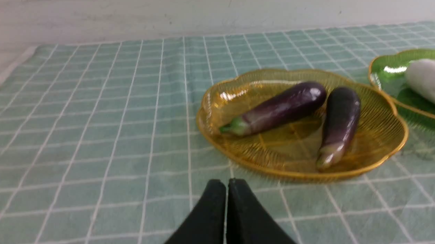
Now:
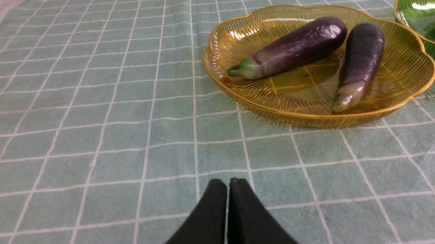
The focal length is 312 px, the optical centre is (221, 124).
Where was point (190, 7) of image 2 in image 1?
[185, 65]
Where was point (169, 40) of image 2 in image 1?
[165, 97]
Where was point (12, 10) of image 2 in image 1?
[16, 67]
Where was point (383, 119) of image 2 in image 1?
[364, 174]
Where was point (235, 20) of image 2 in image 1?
[226, 83]
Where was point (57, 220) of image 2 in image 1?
out of view
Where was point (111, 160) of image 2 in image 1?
[110, 215]
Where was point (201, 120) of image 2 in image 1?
[196, 175]
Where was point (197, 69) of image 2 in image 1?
[191, 126]
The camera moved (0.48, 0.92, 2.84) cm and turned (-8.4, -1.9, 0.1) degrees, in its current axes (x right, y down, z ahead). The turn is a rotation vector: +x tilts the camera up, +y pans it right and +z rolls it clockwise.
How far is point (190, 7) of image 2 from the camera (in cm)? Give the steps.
Match in image 1: (185, 65)
Lens distortion: small
With the camera's turn undone = (185, 65) rotated by (8.4, 1.9, -0.1) degrees = (194, 16)
Shift in y = 16 − 7 = 9 px, too small to triangulate
Estimated depth ≈ 55.3 cm
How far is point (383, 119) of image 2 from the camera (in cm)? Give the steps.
Match in image 1: (364, 174)
Lens distortion: small
With the camera's turn undone = (364, 174) rotated by (8.4, 1.9, -0.1) degrees = (375, 128)
Shift in y = 128 − 119 = 9 px, too small to triangulate
Estimated depth ≈ 31.6 cm
